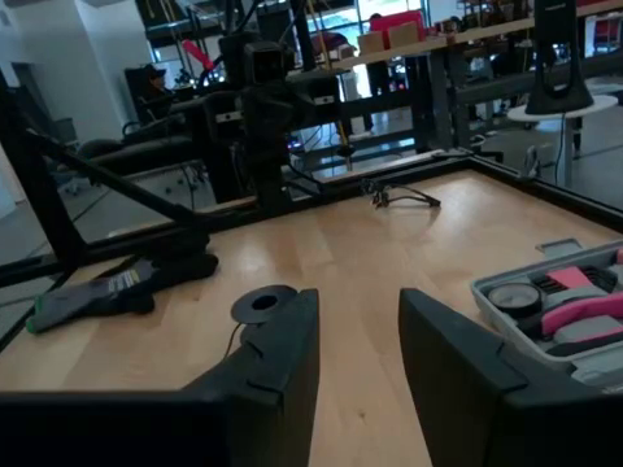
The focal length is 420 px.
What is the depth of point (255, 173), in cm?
72.5
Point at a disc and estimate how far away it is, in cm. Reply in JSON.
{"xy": [514, 297], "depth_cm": 36.2}
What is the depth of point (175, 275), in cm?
56.8
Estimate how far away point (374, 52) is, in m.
2.229
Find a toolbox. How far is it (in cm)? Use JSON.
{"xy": [615, 311], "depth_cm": 31.7}
